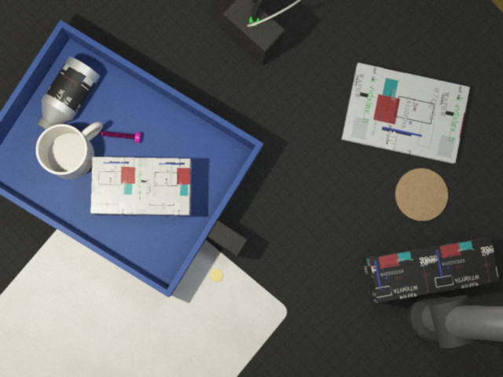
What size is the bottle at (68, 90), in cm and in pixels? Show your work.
Physical size ≈ 12.6 cm
Edge pixels: (45, 128), (85, 65)
Size in pixels = sqrt((85 - 45)^2 + (128 - 65)^2) = 75 px
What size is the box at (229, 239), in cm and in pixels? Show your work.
Physical size ≈ 5.9 cm
Edge pixels: (212, 228), (242, 248)
Size in pixels = sqrt((242 - 212)^2 + (248 - 228)^2) = 36 px
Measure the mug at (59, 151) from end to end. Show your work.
Physical size ≈ 9.3 cm
Edge pixels: (36, 153), (92, 149)
Size in pixels = sqrt((92 - 36)^2 + (153 - 149)^2) = 56 px
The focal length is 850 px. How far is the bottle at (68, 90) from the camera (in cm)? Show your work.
Depth = focal length * physical size / size in pixels = 850 * 12.6 / 75 = 142.8 cm
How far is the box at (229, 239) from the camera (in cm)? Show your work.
Depth = focal length * physical size / size in pixels = 850 * 5.9 / 36 = 139.3 cm
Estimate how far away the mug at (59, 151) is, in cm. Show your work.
Depth = focal length * physical size / size in pixels = 850 * 9.3 / 56 = 141.2 cm
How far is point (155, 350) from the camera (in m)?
1.453
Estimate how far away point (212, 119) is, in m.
1.425
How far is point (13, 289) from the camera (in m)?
1.454
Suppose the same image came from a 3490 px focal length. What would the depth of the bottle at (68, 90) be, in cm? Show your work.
Depth = focal length * physical size / size in pixels = 3490 * 12.6 / 75 = 586.3 cm
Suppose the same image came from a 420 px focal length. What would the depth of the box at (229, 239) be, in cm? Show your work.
Depth = focal length * physical size / size in pixels = 420 * 5.9 / 36 = 68.8 cm
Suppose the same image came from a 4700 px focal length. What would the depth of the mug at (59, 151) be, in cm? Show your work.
Depth = focal length * physical size / size in pixels = 4700 * 9.3 / 56 = 780.5 cm
